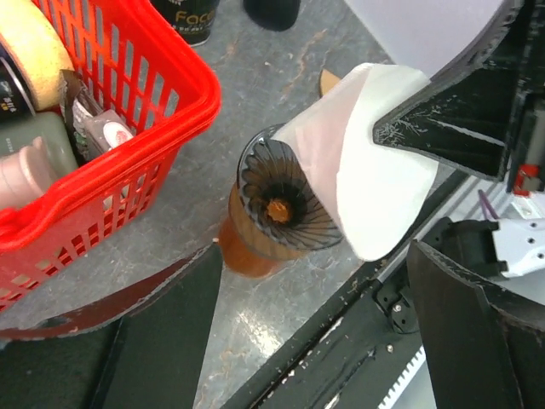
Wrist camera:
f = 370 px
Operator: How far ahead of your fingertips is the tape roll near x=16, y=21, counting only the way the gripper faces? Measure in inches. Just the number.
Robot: 9.2
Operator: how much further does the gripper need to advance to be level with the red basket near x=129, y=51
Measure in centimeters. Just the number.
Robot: 18.8
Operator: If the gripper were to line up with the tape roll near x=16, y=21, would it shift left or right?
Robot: left
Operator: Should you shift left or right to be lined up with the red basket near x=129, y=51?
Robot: left
